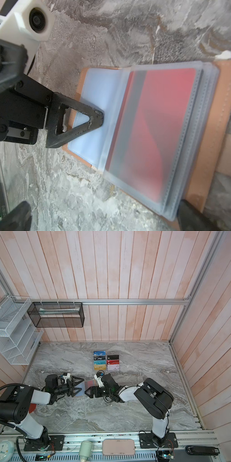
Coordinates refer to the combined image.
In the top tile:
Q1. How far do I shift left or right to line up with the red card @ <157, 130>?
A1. To be in line with the red card @ <157, 130>, the fingertips should slide 3.9cm to the right.

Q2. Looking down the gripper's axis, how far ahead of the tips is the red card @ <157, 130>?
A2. The remaining forward travel before the fingers are even with the red card @ <157, 130> is 3.1cm.

